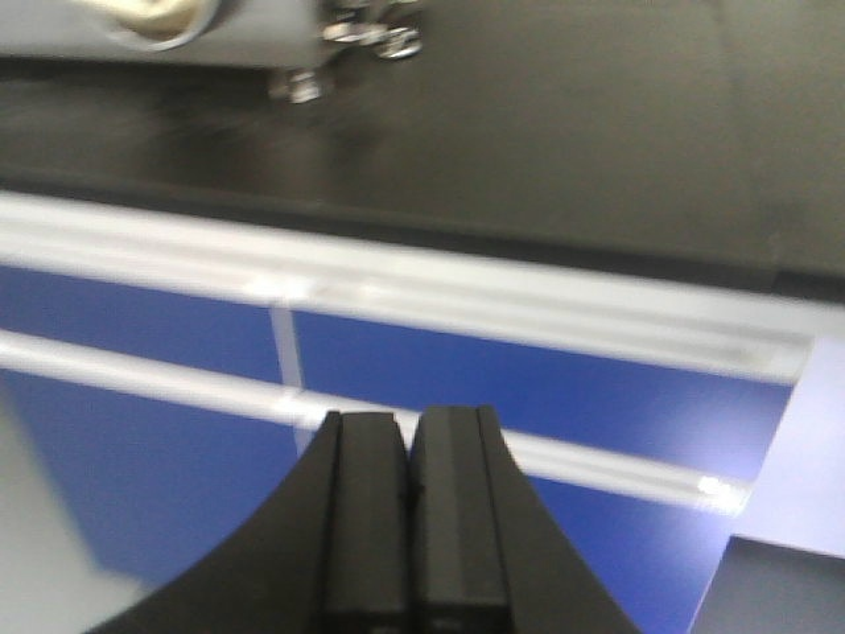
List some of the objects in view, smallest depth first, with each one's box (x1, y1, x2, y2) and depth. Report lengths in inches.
- blue cabinet: [296, 312, 791, 479], 19.7 in
- blue cabinet: [0, 267, 281, 383], 23.7 in
- blue cabinet: [533, 479, 734, 634], 24.1 in
- blue cabinet: [0, 371, 297, 586], 31.5 in

